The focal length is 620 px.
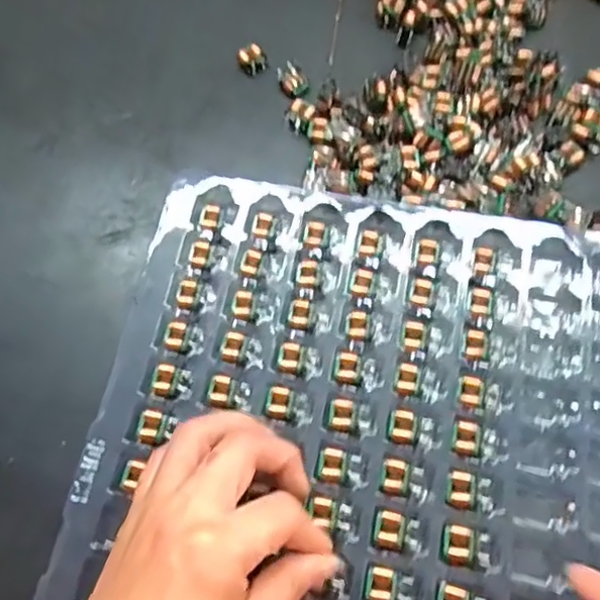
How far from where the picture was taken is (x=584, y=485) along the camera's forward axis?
0.28 metres

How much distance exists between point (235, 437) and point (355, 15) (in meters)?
0.30

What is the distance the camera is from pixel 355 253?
338 millimetres

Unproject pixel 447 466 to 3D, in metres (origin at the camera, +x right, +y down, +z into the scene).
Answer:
(0.069, 0.078, 0.295)

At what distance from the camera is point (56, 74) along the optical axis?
405 mm

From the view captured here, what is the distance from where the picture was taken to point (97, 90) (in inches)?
15.82

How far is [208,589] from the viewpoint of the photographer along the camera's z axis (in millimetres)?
228

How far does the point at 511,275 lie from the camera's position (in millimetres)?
327

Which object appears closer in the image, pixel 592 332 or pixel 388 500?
pixel 388 500

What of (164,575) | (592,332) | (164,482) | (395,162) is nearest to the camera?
(164,575)

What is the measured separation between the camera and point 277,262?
13.30 inches

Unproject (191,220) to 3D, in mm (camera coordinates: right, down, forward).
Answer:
(-61, -45, 348)

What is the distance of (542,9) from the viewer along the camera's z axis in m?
0.40

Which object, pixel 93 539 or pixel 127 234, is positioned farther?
pixel 127 234

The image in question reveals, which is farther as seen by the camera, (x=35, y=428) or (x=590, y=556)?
(x=35, y=428)

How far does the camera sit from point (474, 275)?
32.9 centimetres

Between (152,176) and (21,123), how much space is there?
101 mm

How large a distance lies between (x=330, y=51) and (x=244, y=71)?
5.9 centimetres

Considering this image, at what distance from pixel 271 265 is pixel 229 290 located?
2.6 centimetres

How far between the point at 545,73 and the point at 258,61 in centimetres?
17.8

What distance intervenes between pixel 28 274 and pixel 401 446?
0.23 m

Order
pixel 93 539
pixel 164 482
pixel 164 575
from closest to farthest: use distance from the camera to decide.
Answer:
pixel 164 575 → pixel 164 482 → pixel 93 539

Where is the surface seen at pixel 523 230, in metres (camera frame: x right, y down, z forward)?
(0.119, -0.037, 0.332)
